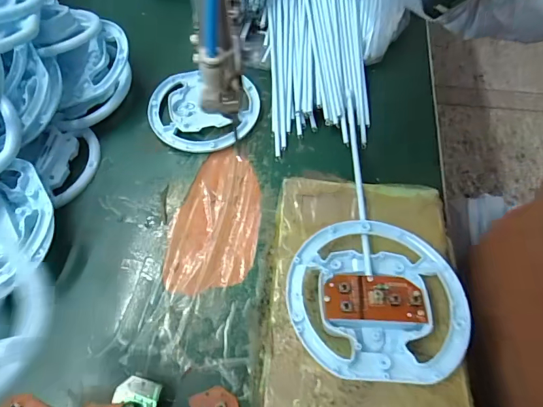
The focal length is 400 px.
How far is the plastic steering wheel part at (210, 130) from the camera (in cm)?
38.6
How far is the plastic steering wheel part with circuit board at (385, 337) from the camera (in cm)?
25.2
